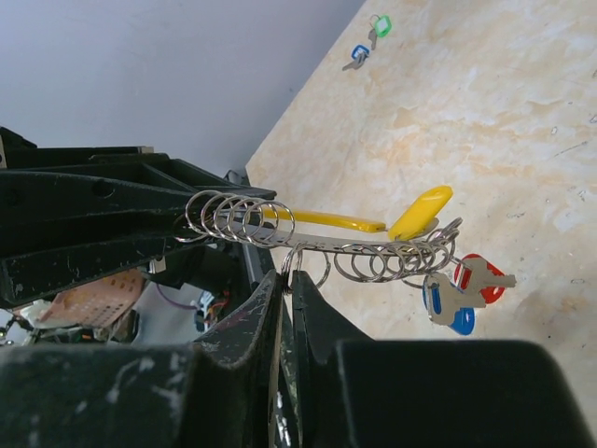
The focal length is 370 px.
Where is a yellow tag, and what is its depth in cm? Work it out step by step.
Location: (420, 213)
Edge pixels: (411, 205), (429, 222)
Apparent size = sqrt((429 - 411)**2 + (222 - 205)**2) = 25 px
Physical size ~ 1.4 cm
Distance = focal length * physical size / apparent size = 370 * 1.4 / 25 = 20.7 cm
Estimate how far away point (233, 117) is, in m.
0.732
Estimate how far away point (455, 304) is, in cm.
18.2
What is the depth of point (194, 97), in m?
0.695
